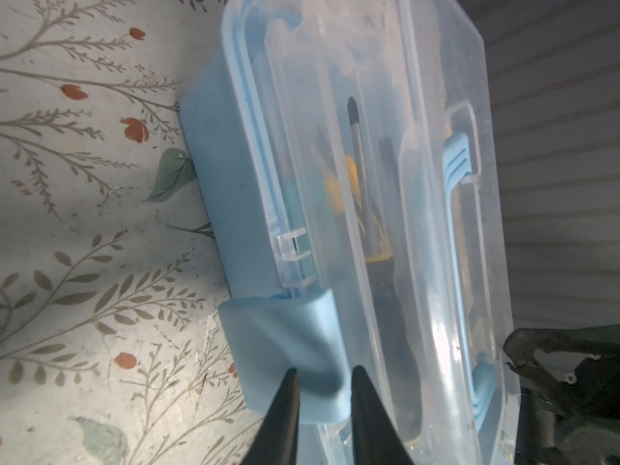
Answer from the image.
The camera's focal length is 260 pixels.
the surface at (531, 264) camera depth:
54.7 cm
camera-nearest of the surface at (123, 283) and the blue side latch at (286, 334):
the blue side latch at (286, 334)
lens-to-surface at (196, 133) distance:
14.2 cm
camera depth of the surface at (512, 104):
50.3 cm
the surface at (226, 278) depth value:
16.3 cm
